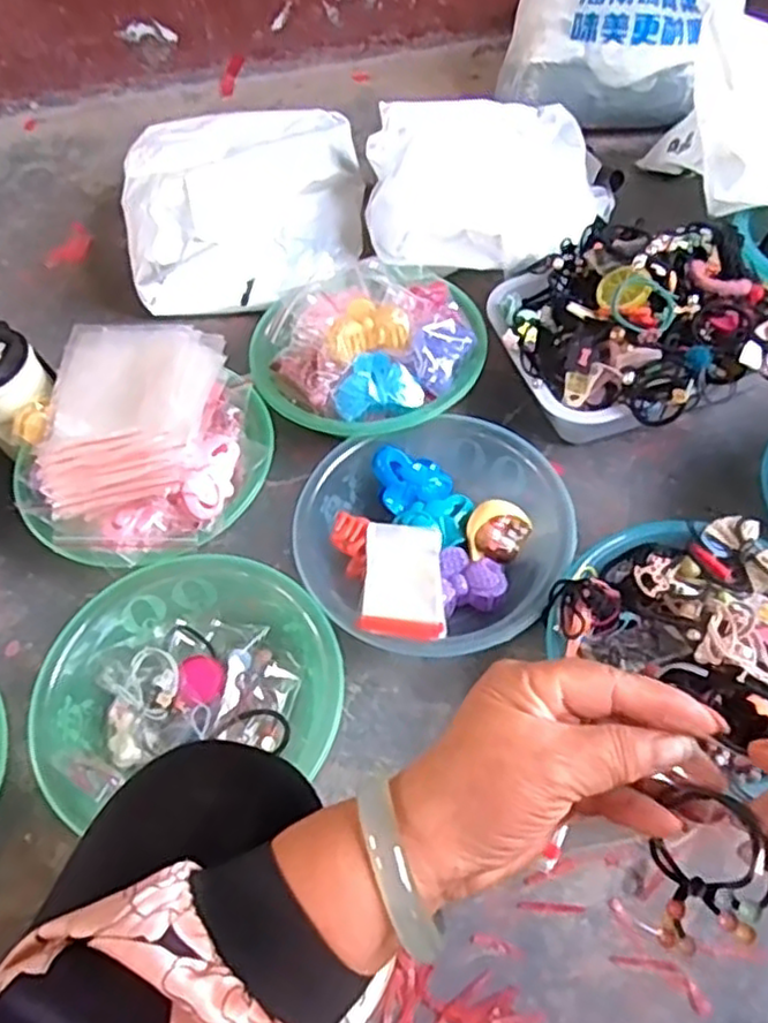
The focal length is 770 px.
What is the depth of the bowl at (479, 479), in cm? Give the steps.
Opposite edges: (291, 535), (577, 535)
True size ≈ 25.9 cm
Size in the image = 577 - 291 = 286 px
Depth = focal length · true size / size in the image = 770 · 25.9 / 286 = 69.7 cm
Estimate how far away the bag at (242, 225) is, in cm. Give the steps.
Opposite edges: (122, 212), (362, 212)
True size ≈ 29.6 cm
Size in the image = 362 - 122 = 240 px
Depth = focal length · true size / size in the image = 770 · 29.6 / 240 = 95.0 cm
